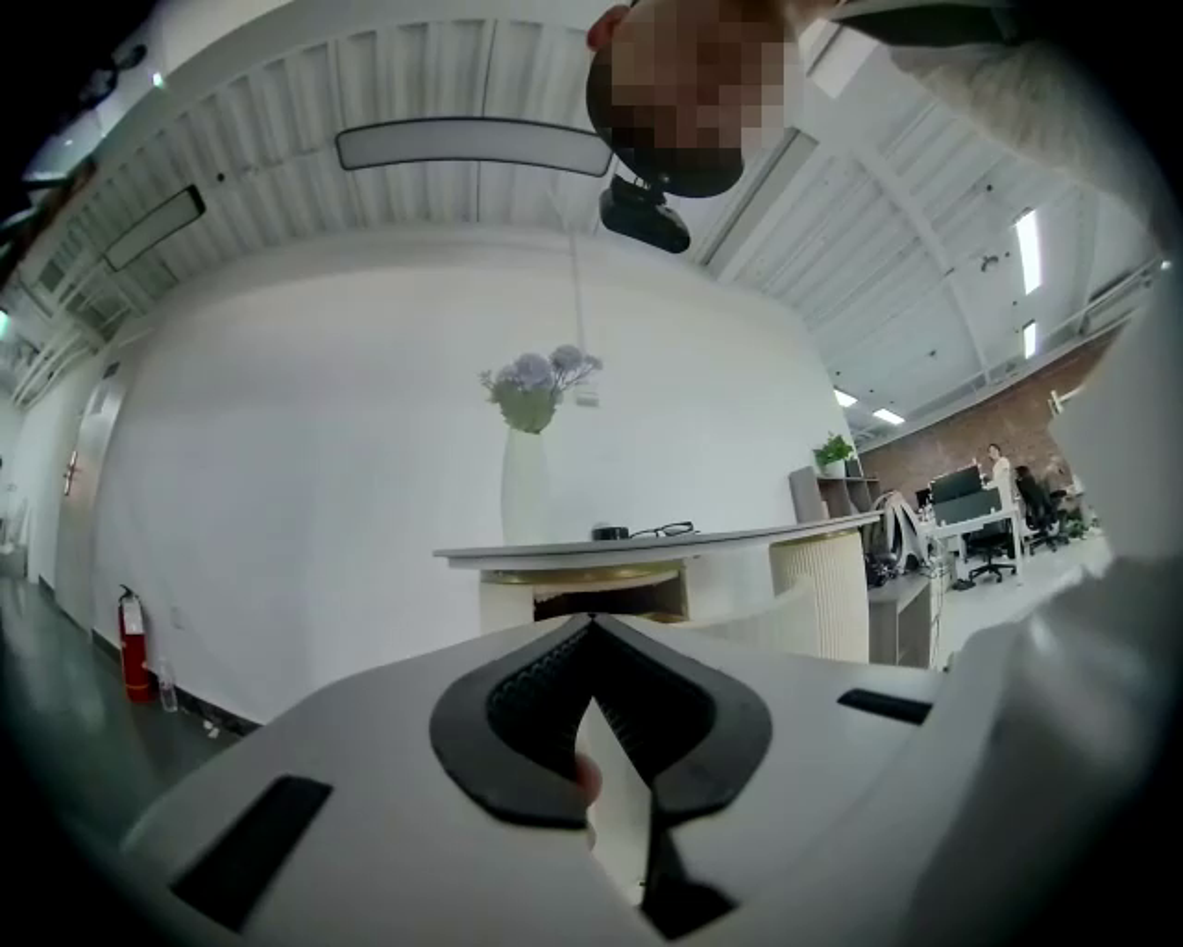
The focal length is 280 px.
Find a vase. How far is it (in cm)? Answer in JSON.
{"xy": [524, 472], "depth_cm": 41.5}
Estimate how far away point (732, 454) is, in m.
1.203
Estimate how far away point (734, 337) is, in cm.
146.4
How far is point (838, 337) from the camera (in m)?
2.357
